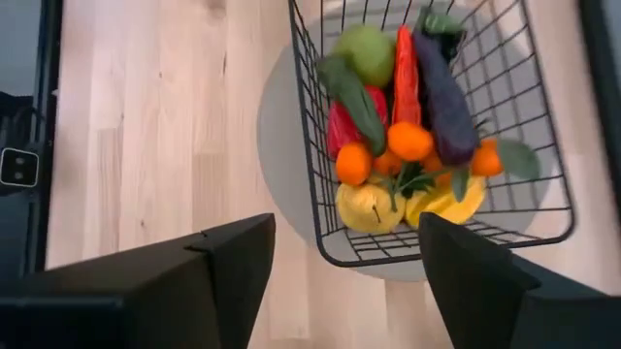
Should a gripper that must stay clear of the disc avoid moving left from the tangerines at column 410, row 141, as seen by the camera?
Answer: Yes
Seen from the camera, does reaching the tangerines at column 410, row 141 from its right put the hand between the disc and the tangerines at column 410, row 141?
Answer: No
